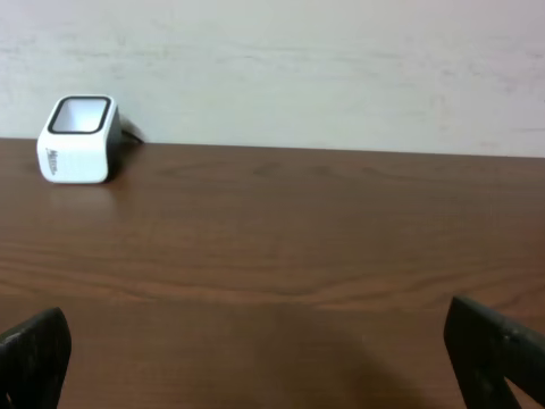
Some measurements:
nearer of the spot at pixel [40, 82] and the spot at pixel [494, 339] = spot at pixel [494, 339]
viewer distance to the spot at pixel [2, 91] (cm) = 55.0
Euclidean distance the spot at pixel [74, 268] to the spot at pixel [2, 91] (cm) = 39.5
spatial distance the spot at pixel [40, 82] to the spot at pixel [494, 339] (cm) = 65.5
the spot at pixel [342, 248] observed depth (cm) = 39.4
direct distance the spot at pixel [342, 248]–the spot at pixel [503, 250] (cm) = 17.5
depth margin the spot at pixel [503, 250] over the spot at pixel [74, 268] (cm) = 6.8
